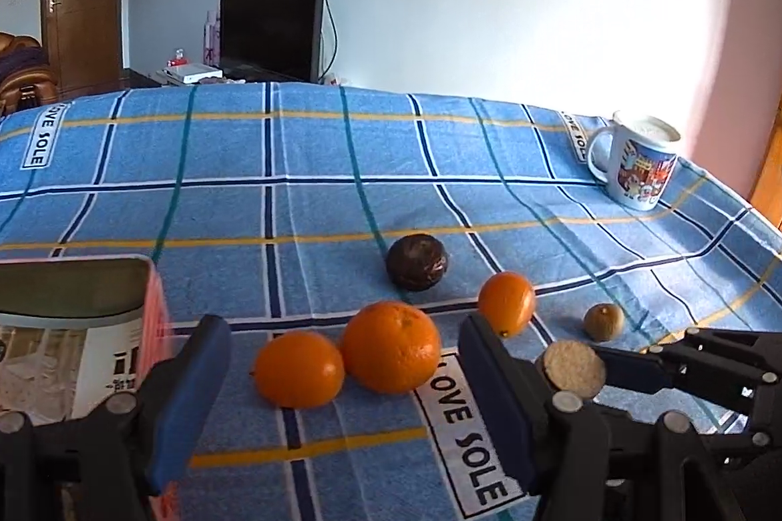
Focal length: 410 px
Operator: If the large orange near x=389, y=345 gets picked up only if it is not farther from the camera than the mug near x=646, y=143, does the large orange near x=389, y=345 get picked up?
Robot: Yes.
Operator: A list sorted from nearest to farthest from the camera puts the mug near x=646, y=143 before the large orange near x=389, y=345. Is that order correct or wrong?
Robot: Wrong.
Operator: If the items were listed from top to bottom as they appear in the image, would the dark brown round fruit near x=415, y=261 come before the large orange near x=389, y=345?
Robot: Yes.
Operator: Always grabbing the rightmost remaining item in view, which of the mug near x=646, y=143 or the smaller orange near x=300, y=366 gets picked second?
Robot: The smaller orange.
Operator: If a finger tracing straight across the picture must touch the mug near x=646, y=143 before the large orange near x=389, y=345, does it start from the left or right?
Robot: Right.
